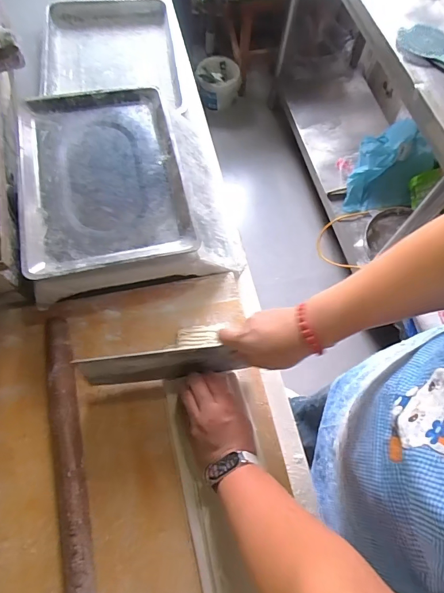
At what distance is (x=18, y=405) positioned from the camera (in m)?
0.514

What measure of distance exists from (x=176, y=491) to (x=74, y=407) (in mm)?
177

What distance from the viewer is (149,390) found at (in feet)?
1.760

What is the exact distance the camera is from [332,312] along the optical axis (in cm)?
41.2

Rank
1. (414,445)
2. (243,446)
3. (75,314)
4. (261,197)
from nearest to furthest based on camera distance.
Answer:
1. (414,445)
2. (243,446)
3. (75,314)
4. (261,197)

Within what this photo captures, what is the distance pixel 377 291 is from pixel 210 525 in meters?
0.344

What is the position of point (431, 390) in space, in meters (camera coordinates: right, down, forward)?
(0.162, 0.072, 0.288)

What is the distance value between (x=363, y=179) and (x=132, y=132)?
1.084 metres

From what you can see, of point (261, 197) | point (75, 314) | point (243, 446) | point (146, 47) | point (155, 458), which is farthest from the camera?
point (261, 197)

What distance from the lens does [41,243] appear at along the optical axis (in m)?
0.527

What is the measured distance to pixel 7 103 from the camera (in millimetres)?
610

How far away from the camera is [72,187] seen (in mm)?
570

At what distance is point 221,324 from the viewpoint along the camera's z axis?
22.93 inches

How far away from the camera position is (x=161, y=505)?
0.491 metres

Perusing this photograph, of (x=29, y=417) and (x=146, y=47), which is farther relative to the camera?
(x=146, y=47)

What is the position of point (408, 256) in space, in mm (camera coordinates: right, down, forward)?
(187, -40, 374)

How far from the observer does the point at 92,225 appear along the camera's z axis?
546 mm

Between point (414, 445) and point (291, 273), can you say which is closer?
point (414, 445)

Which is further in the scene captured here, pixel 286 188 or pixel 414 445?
pixel 286 188

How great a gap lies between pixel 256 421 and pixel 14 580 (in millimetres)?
345

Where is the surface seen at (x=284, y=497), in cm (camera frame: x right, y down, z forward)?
(6.2, 19.7, 36.7)

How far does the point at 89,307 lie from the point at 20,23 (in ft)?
3.842

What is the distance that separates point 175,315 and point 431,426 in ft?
1.297
